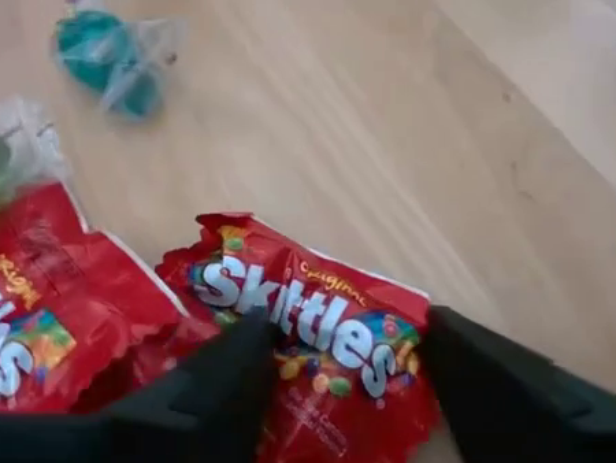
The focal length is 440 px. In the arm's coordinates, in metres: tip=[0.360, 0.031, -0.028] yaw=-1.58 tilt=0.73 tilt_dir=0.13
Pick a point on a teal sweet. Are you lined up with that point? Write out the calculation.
Teal sweet: pixel (115, 52)
Spot straight below the gripper: (352, 320)
Gap right in the picture ~ -0.058 m
Gap up in the picture ~ 0.065 m
Picture right, in the arm's axes = (cos(yaw), sin(yaw)) = (cos(-1.58), sin(-1.58)) = (-0.009, -1.000)
Picture up, in the arm's axes = (-sin(yaw), cos(yaw)) = (1.000, -0.009)
Move = gap right * picture right + gap up * picture up = -0.058 * (-0.009, -1.000) + 0.065 * (1.000, -0.009) = (0.066, 0.057) m
New position = tip + move = (0.360, 0.031) + (0.066, 0.057) = (0.426, 0.088) m
Distance to move = sqrt(0.066**2 + 0.057**2) = 0.087 m
Lined up (within 0.02 m)? 0.087 >= 0.02, so no
